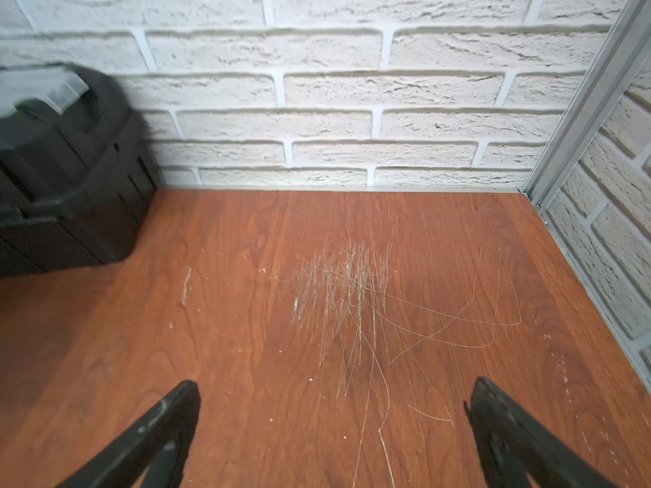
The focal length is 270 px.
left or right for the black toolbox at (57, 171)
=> left
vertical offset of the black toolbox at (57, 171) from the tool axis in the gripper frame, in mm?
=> 22 mm up
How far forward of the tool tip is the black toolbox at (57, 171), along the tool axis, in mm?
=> ~207 mm
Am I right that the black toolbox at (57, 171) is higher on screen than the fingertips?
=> yes
